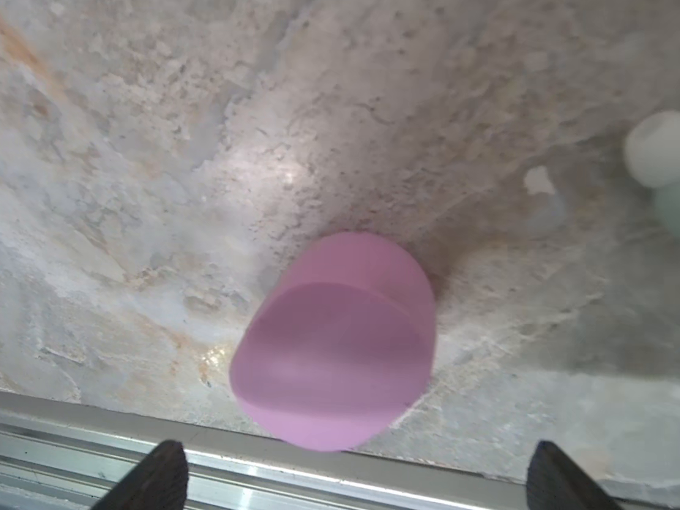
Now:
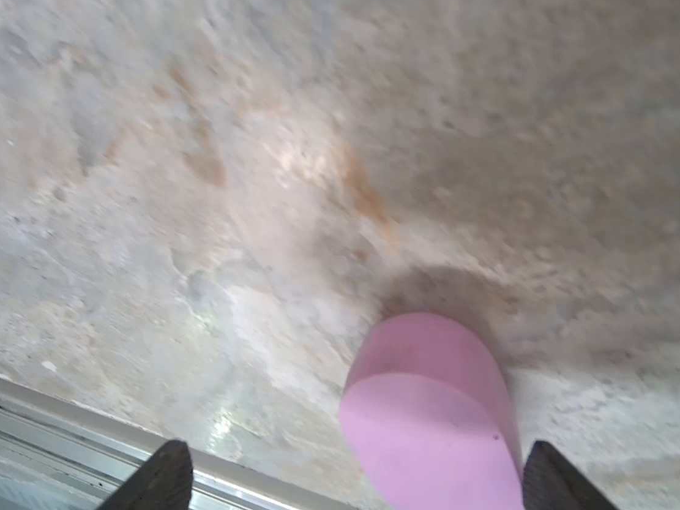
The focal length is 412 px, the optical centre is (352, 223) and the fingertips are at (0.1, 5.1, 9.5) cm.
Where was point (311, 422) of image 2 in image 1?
[107, 329]
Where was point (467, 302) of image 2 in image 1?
[142, 133]
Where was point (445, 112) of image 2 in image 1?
out of view
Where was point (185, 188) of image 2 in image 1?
out of view
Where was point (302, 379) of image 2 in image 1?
[75, 279]
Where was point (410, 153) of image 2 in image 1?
out of view
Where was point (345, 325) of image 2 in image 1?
[72, 199]
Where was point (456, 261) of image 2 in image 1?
[108, 87]
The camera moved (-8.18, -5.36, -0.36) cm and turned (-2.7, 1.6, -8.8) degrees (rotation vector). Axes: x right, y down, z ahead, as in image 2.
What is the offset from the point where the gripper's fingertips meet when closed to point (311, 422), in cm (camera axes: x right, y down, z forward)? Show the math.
Match in image 1: (107, 329)
Lens distortion: small
With the camera's turn undone = (107, 329) rotated by (2.7, -1.6, 8.8) degrees = (81, 271)
Parallax in x = 81 − 311 = -230 px
Pixels from centre = 81 − 352 = -271 px
Depth = (focal length × move right − pixels from centre × move ahead) / parallax = (412 × (-8.18) − (-271) × (-0.36)) / (-230) = (-3370.16 − 97.56) / (-230) = -3467.72 / (-230) = 15.1 cm
Right of the camera ≈ -1.5 cm
Down from the camera ≈ 6.8 cm
From the fingertips = (right, down, depth) − fingertips = (-1.5, 6.8, 15.1) − (0.1, 5.1, 9.5) = (-1.6, 1.7, 5.6) cm
Is that point where the fingertips would close? no
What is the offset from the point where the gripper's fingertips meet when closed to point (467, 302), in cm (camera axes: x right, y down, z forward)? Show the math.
Match in image 1: (142, 133)
Lens distortion: small
With the camera's turn undone = (142, 133) rotated by (2.7, -1.6, 8.8) degrees = (143, 78)
Parallax in x = 143 − 467 = -324 px
Pixels from centre = 143 − 352 = -209 px
Depth = (focal length × move right − pixels from centre × move ahead) / parallax = (412 × (-8.18) − (-209) × (-0.36)) / (-324) = (-3370.16 − 75.24) / (-324) = -3445.4 / (-324) = 10.6 cm
Right of the camera = (x − centre x) × depth / focal length = (467 − 352) × 10.6 / 412 = 3.0 cm
Down from the camera = (y − centre y) × depth / focal length = (302 − 223) × 10.6 / 412 = 2.0 cm
From the fingertips = (right, down, depth) − fingertips = (3.0, 2.0, 10.6) − (0.1, 5.1, 9.5) = (2.9, -3.1, 1.1) cm
Is that point where the fingertips would close? no
